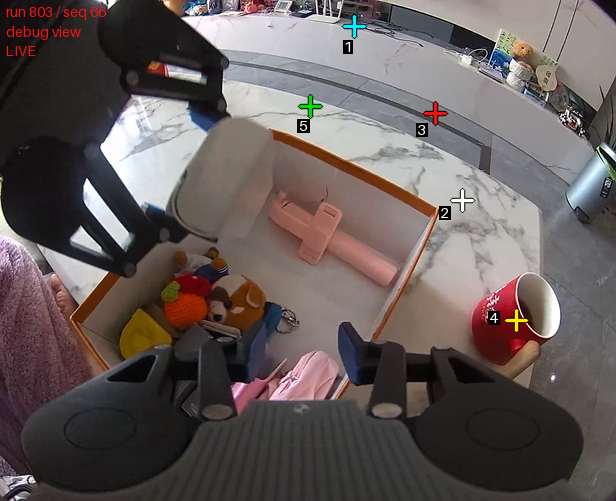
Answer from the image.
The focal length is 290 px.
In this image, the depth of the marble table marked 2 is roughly 42.7 centimetres.
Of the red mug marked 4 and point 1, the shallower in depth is the red mug marked 4.
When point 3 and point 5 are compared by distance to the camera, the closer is point 5.
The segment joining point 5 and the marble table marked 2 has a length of 35.7 centimetres.
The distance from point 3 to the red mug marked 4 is 147.1 centimetres.
